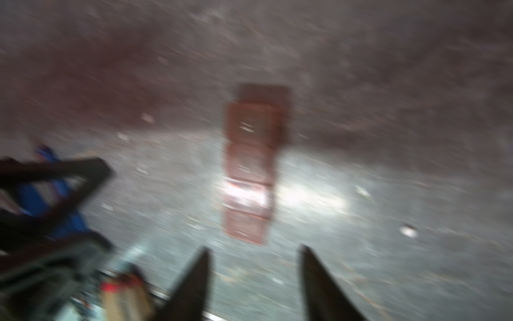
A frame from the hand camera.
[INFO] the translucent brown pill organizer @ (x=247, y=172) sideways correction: 0.3 centimetres to the left.
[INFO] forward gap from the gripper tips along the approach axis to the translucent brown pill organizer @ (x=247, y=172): 6.6 centimetres.
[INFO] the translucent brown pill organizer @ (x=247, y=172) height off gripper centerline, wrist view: 1.0 centimetres up.
